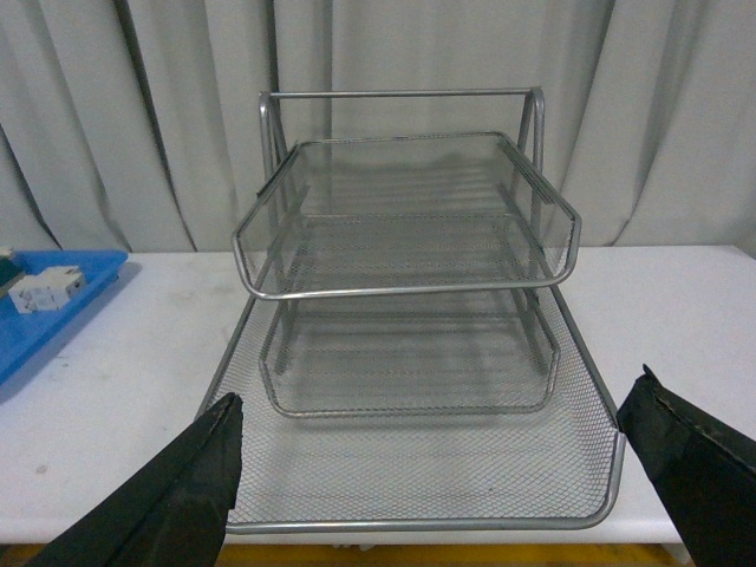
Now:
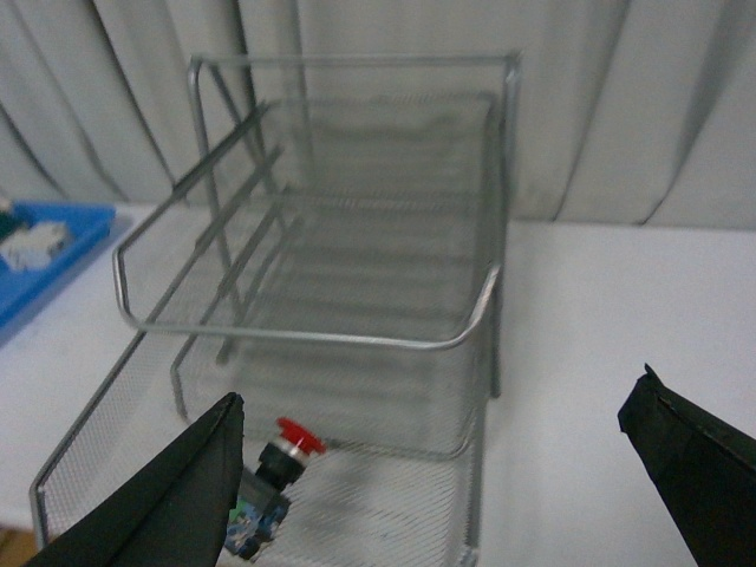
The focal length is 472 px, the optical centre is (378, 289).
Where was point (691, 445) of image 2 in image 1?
on the gripper
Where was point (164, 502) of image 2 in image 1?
on the gripper
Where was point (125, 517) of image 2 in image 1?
on the gripper
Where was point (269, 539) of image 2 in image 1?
hidden
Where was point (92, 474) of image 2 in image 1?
out of view
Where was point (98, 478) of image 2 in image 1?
out of view
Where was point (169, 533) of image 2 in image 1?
on the gripper
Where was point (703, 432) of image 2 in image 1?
on the gripper
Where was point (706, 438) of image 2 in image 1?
on the gripper
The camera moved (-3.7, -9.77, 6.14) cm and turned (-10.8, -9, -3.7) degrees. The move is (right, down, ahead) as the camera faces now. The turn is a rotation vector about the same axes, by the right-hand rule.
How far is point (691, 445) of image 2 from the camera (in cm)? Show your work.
Same point in image 1: it moves with the camera, so can't triangulate
Depth ≈ 8.1 cm
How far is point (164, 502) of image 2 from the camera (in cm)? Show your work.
Same point in image 1: it moves with the camera, so can't triangulate
Depth ≈ 7.0 cm
